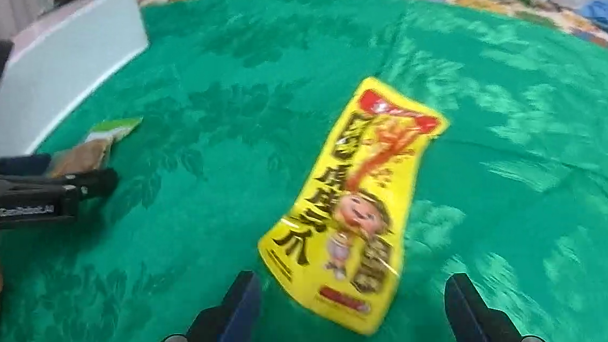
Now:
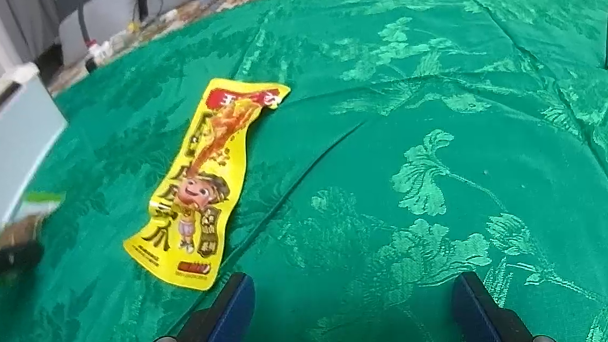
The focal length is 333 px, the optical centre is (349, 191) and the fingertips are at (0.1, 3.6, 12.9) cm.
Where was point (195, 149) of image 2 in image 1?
[350, 155]
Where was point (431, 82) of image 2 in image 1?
[576, 173]
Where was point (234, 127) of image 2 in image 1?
[396, 147]
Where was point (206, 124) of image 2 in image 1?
[364, 129]
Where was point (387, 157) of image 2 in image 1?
[543, 240]
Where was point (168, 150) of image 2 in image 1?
[296, 134]
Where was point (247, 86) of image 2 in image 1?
[403, 100]
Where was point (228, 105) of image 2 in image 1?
[387, 116]
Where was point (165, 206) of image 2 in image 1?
[316, 216]
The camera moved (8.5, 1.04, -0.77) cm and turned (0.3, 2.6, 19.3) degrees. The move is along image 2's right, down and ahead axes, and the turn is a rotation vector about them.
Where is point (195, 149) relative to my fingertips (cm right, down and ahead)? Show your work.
In image 1: (350, 155)
Lens distortion: too large to triangulate
Depth: about 20.4 cm
Right of the camera: about -10.3 cm
Down from the camera: about -2.8 cm
From the fingertips = (right, down, depth) - fingertips = (-10.3, -2.8, 20.4) - (0.1, 3.6, 12.9) = (-10.4, -6.4, 7.5) cm
Would closing now pinch that exact spot? no
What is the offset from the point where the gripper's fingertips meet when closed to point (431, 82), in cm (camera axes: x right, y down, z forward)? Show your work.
In image 1: (576, 173)
Lens distortion: too large to triangulate
Depth: about 21.3 cm
Right of the camera: about 5.5 cm
Down from the camera: about -7.4 cm
From the fingertips = (right, down, depth) - fingertips = (5.5, -7.4, 21.3) - (0.1, 3.6, 12.9) = (5.4, -11.0, 8.4) cm
Would closing now pinch that exact spot? no
